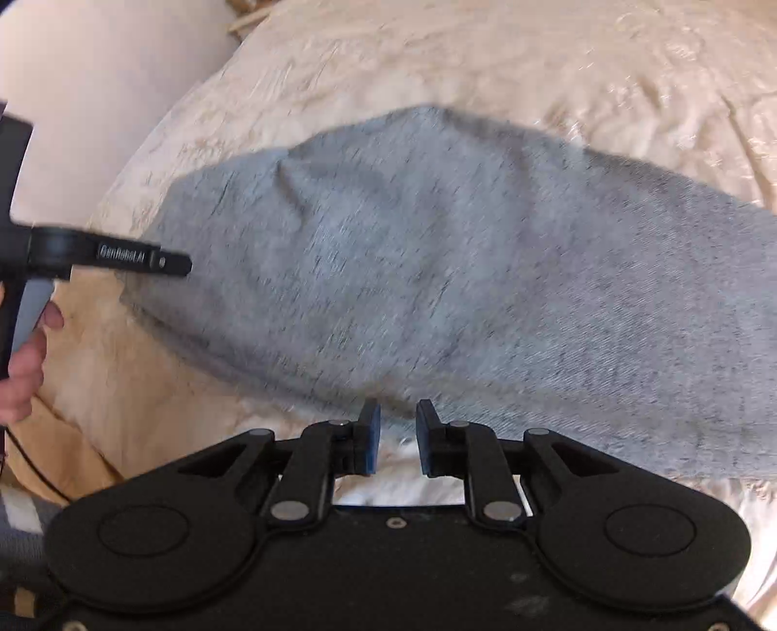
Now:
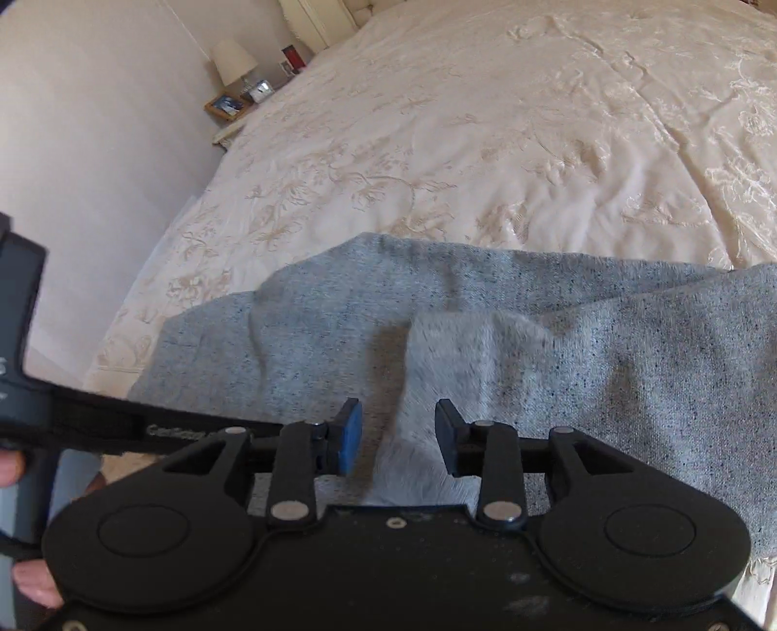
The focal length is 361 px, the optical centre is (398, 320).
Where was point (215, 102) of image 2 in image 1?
out of view
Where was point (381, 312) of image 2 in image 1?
[445, 175]
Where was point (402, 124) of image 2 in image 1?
[459, 23]
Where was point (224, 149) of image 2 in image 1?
[240, 38]
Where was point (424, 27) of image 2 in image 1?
out of view
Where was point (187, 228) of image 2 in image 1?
[203, 98]
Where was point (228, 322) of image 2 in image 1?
[256, 176]
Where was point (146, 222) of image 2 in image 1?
[149, 104]
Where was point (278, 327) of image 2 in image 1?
[324, 178]
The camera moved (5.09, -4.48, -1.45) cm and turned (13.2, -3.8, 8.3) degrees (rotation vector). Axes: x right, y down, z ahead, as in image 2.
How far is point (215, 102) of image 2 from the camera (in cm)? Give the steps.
In image 1: out of view, so can't triangulate
Depth ~ 144.1 cm
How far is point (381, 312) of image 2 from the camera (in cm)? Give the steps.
In image 1: (445, 175)
Lens distortion: too large to triangulate
Depth ~ 26.8 cm
